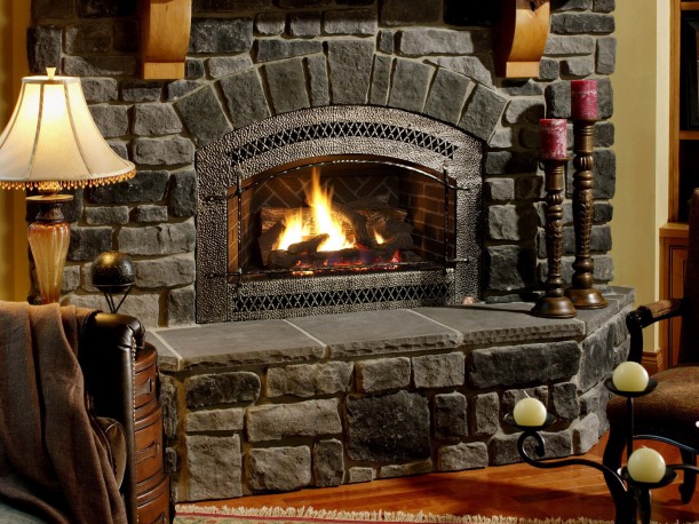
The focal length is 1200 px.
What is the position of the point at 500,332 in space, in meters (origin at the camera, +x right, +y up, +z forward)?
(0.50, -0.23, 4.04)

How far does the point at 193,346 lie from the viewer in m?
3.76

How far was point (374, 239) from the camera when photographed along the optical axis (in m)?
4.41

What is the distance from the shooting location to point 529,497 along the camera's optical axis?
151 inches

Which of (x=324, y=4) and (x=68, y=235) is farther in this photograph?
(x=324, y=4)

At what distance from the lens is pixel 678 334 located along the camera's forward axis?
16.4 ft

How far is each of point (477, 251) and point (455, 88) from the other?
23.9 inches

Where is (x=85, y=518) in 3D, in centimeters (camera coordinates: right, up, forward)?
(-57, -55, 260)

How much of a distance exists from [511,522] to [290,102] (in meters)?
1.53

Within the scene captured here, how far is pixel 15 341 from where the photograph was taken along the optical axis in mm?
2744

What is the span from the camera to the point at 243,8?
13.0 feet

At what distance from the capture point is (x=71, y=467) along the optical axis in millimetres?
2639

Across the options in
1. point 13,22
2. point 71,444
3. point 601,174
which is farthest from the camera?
point 601,174

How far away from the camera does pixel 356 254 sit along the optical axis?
436 cm

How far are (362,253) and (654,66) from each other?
143cm

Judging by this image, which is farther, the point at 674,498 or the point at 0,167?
the point at 674,498

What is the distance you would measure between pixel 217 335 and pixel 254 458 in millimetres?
410

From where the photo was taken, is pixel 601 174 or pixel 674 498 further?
pixel 601 174

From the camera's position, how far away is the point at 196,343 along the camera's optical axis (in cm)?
379

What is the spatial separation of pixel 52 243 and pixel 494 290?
1.74 metres

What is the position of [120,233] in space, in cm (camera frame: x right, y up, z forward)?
(-74, 9, 387)

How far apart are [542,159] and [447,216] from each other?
1.34 ft

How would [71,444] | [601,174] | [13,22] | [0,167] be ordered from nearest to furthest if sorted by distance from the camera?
[71,444] < [0,167] < [13,22] < [601,174]
